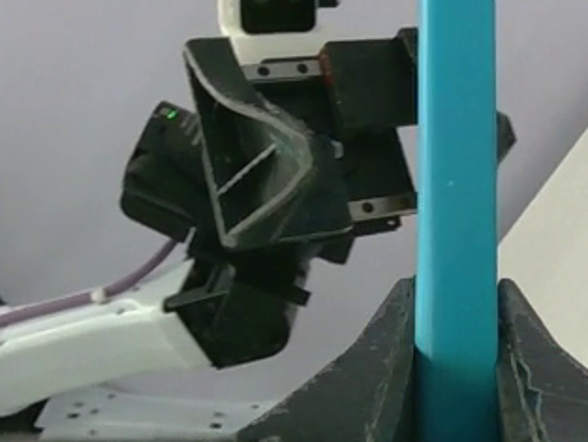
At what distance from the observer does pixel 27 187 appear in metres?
0.89

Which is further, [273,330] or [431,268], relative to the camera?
[273,330]

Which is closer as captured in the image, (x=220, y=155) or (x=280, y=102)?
(x=220, y=155)

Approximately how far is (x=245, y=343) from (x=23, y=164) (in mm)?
455

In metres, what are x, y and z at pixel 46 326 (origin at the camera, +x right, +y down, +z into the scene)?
(-0.155, 0.067, 0.569)

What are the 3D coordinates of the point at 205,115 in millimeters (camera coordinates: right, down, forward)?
(-38, -48, 385)

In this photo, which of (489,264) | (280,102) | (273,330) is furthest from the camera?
(273,330)

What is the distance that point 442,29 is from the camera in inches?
4.52

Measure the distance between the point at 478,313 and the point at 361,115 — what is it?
30.7 cm

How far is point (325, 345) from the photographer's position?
0.95m

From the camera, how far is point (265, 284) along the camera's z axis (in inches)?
19.32

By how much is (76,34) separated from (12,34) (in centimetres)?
5.7

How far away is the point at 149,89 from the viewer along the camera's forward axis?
84.2 centimetres

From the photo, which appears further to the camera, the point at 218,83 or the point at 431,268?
the point at 218,83

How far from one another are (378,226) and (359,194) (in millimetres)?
18

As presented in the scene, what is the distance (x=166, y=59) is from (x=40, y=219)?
0.703 ft

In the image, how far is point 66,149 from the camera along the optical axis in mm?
872

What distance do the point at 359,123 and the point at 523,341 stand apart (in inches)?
12.10

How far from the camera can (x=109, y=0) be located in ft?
2.68

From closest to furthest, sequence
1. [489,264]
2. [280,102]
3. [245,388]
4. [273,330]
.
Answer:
[489,264], [280,102], [273,330], [245,388]

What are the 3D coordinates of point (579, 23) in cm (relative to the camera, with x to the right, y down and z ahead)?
(29.6, -20.7, 80.3)

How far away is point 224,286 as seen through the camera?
0.50 meters

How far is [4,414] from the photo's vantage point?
0.60 metres
